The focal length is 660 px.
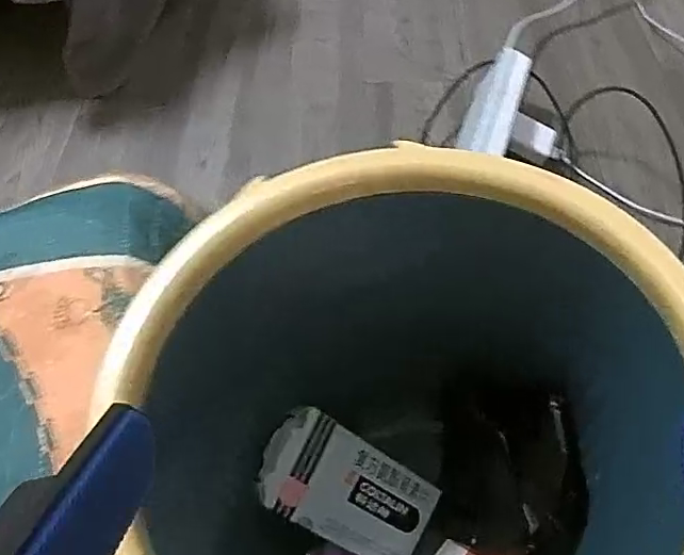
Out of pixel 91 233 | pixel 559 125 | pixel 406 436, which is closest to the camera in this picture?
pixel 91 233

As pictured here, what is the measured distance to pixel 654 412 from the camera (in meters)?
0.270

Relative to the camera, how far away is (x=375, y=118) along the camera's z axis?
2.237 ft

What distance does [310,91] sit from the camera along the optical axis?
714mm

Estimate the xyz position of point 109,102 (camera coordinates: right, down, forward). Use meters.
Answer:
(-0.289, -0.208, 0.748)

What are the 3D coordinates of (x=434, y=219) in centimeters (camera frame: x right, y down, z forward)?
(4.3, -2.7, 30.7)

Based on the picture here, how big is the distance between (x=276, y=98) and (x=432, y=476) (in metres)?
0.451

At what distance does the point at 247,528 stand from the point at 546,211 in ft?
0.793

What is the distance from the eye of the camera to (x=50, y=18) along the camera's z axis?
87.5 centimetres

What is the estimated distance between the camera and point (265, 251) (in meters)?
0.299

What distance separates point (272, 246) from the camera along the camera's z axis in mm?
299

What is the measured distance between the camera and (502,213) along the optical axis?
0.294 metres

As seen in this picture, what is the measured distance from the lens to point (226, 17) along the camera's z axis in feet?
2.668

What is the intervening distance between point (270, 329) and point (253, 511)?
0.120 meters

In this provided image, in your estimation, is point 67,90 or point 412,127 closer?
point 412,127

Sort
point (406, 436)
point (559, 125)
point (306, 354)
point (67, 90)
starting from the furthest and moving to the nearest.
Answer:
point (67, 90) > point (559, 125) > point (406, 436) > point (306, 354)

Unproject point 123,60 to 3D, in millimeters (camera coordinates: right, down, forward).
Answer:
(-281, -267, 762)

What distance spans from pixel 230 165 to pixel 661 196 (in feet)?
1.438

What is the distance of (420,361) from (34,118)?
61.4cm

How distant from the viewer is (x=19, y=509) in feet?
0.269

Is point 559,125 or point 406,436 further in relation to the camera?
point 559,125

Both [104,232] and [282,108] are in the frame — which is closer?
[104,232]

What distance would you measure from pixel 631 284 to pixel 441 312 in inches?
4.67
